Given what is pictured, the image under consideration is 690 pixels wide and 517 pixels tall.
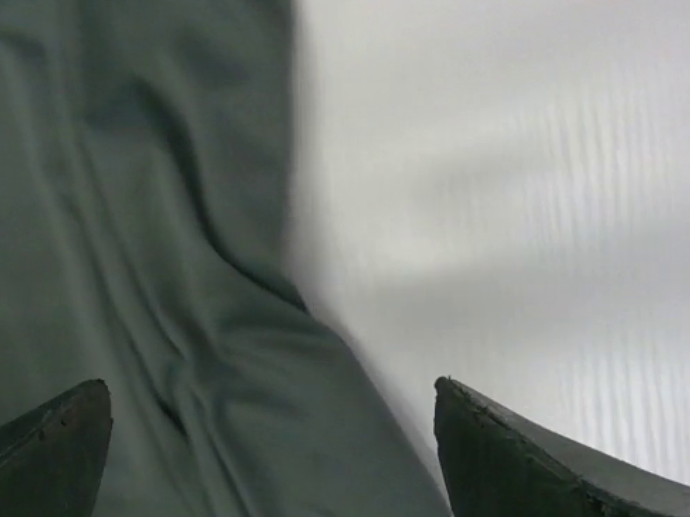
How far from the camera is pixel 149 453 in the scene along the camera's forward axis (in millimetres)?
258

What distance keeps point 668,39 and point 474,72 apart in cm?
6.3

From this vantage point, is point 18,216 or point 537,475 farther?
point 18,216

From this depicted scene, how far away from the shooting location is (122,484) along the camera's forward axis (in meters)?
0.26

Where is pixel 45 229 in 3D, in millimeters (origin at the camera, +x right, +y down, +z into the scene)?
(-136, -14, 264)

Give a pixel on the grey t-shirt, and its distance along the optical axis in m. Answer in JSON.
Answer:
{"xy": [93, 229], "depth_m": 0.256}

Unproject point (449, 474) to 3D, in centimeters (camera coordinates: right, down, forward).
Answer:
(2.3, 4.9, 13.7)

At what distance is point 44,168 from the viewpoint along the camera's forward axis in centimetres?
26.2

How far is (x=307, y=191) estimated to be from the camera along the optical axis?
0.802 ft

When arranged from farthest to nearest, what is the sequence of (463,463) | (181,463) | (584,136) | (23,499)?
(181,463)
(584,136)
(463,463)
(23,499)

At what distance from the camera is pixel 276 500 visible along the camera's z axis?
0.824 feet

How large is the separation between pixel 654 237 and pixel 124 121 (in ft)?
0.69

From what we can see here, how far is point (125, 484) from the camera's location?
0.26 meters

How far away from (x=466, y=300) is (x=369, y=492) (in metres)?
0.09

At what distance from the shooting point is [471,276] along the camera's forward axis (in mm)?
236

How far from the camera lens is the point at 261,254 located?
0.24 m

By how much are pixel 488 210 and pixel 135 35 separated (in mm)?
160
